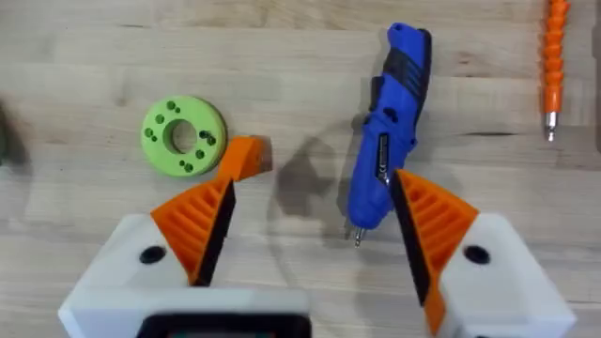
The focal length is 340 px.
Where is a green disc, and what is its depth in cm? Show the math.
Position in the image: (176, 109)
Edges: (141, 136), (225, 136)
Span in the image = 225 - 141 = 84 px
True span ≈ 9.1 cm
Distance = focal length * true span / span in the image = 340 * 9.1 / 84 = 36.8 cm
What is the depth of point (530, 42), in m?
0.35
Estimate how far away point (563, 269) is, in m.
0.36
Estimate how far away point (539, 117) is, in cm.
35.5
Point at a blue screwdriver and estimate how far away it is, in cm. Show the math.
Position in the image: (399, 87)
Edges: (370, 229), (411, 26)
Span in the image = sqrt((411 - 370)^2 + (229 - 26)^2) = 207 px
True span ≈ 19.9 cm
Distance = focal length * true span / span in the image = 340 * 19.9 / 207 = 32.7 cm
